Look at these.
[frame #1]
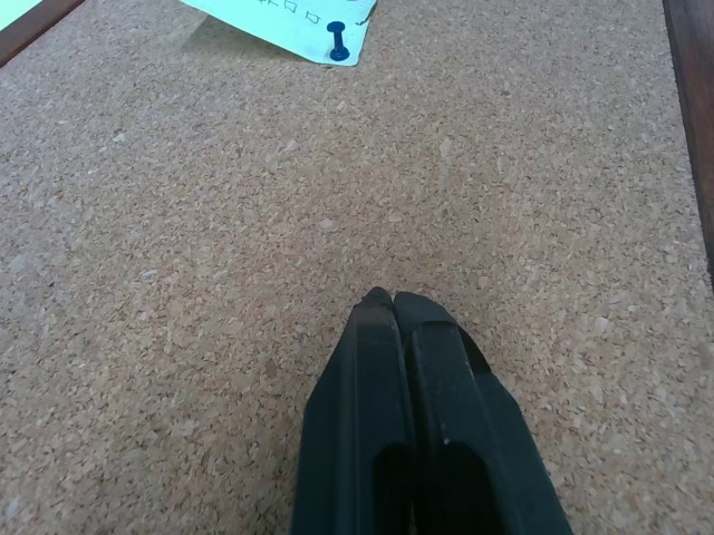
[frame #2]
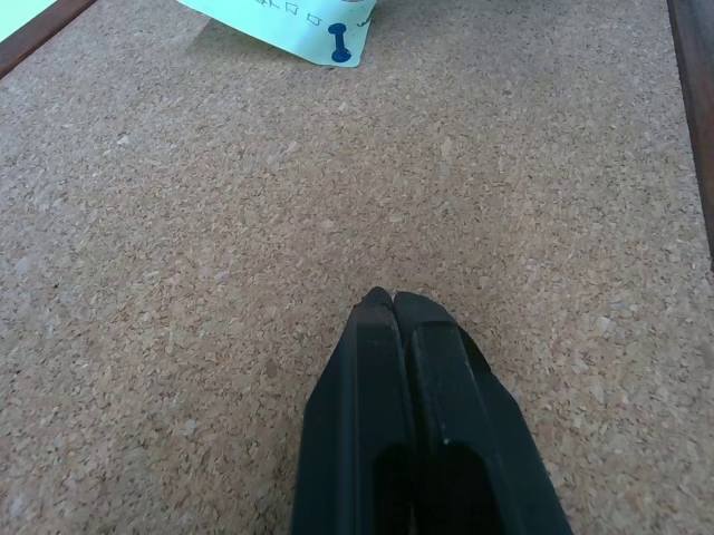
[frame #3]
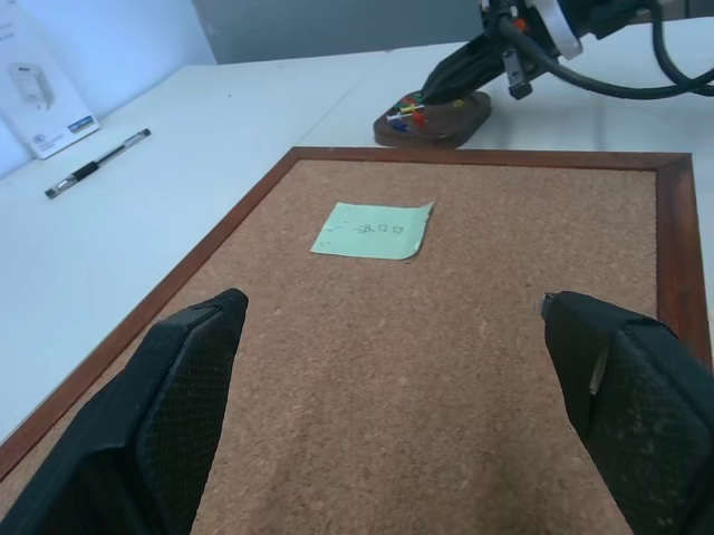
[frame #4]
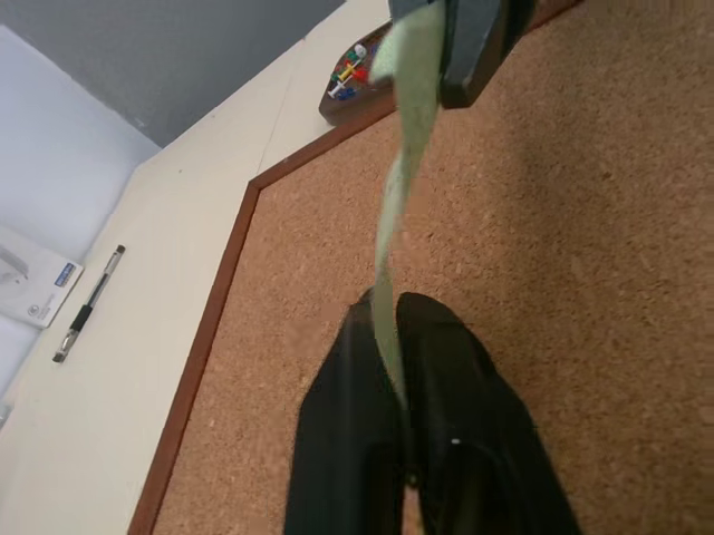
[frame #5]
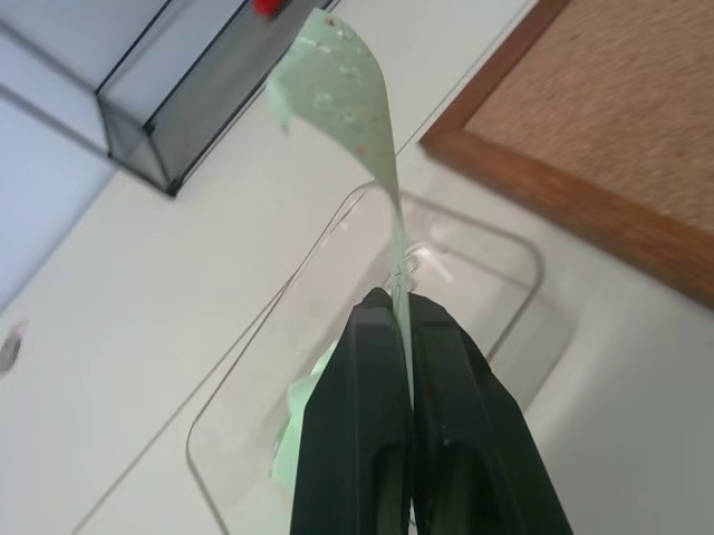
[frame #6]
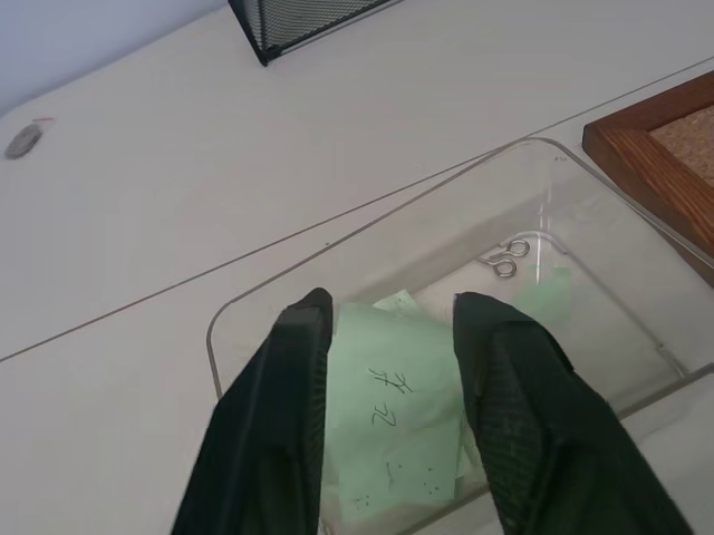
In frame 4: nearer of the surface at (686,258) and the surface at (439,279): The surface at (686,258)
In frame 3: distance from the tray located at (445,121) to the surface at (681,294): 0.228 m
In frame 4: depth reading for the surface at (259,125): 0.456 m
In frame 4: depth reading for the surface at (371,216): 0.212 m
